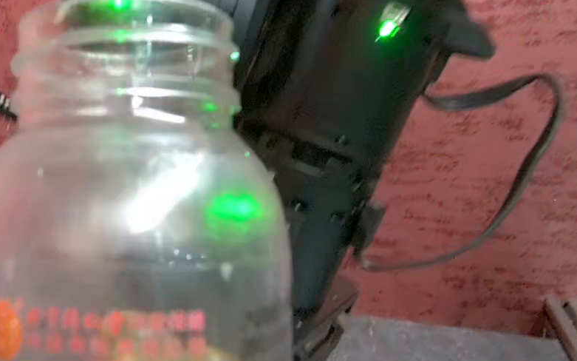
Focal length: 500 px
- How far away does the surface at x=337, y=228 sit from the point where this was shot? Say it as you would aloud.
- Seven inches
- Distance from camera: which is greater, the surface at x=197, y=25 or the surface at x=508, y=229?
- The surface at x=508, y=229
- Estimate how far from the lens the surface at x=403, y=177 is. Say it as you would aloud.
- Twenty-five inches
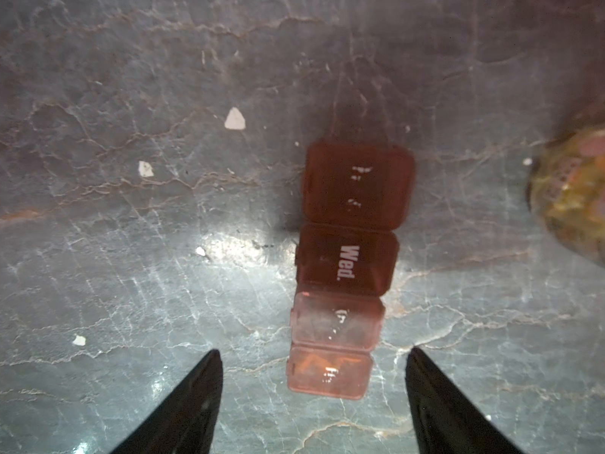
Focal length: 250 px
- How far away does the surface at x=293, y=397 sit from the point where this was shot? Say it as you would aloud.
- Six inches
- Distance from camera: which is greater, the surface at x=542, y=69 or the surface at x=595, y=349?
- The surface at x=595, y=349
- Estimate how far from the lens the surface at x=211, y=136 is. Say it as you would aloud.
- Four inches
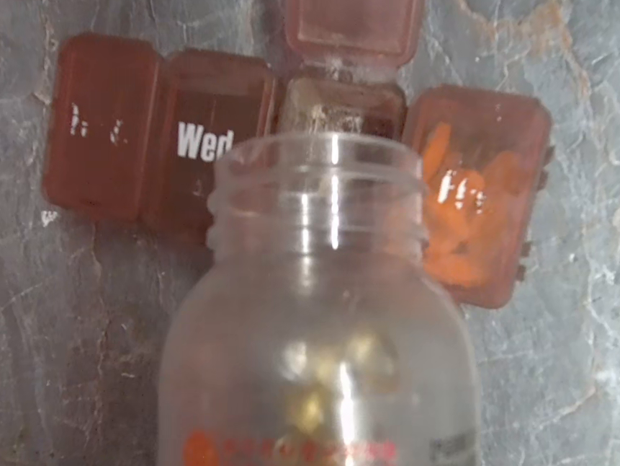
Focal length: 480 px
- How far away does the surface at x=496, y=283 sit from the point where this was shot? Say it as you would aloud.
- Four inches
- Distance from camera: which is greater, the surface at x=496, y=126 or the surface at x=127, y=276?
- The surface at x=127, y=276
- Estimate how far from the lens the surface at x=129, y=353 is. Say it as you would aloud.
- Six inches
